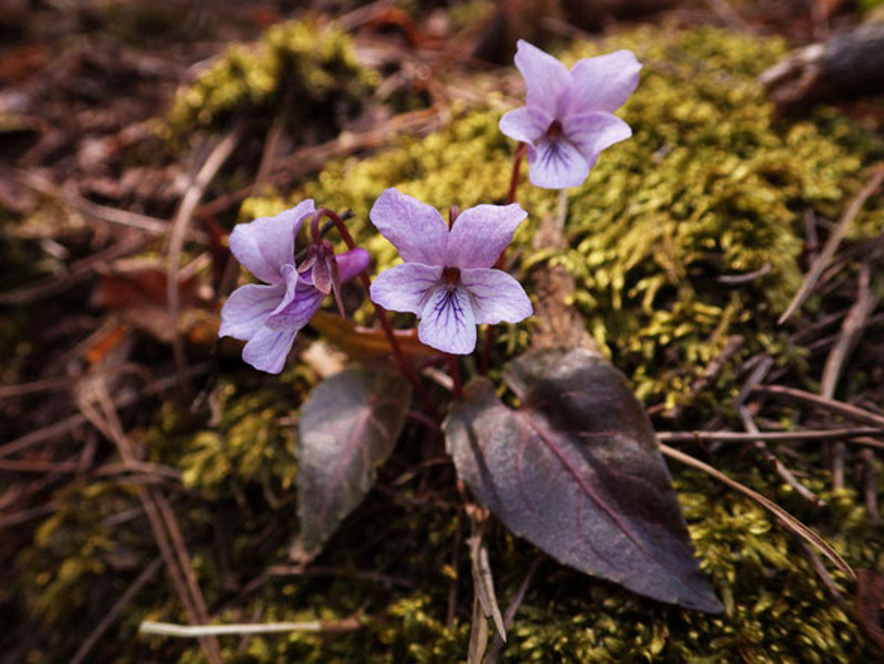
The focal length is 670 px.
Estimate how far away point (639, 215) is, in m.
0.10
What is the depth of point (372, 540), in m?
0.09
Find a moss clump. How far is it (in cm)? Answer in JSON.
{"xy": [277, 83], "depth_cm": 13.7}
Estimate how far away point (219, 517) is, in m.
0.10
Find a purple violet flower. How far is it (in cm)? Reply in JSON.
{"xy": [280, 290], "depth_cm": 7.0}
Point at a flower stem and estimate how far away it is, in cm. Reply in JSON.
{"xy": [501, 260], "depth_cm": 8.6}
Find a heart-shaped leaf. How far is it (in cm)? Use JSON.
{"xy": [577, 474], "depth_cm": 7.6}
